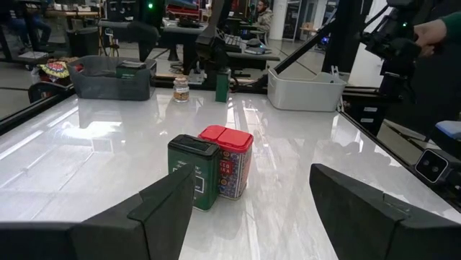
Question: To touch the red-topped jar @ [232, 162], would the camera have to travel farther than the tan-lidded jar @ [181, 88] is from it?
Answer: no

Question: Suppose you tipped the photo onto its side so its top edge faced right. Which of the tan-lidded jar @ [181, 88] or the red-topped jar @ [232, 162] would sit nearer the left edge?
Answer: the red-topped jar

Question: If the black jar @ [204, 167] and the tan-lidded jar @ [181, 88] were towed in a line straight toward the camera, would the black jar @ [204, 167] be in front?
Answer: yes

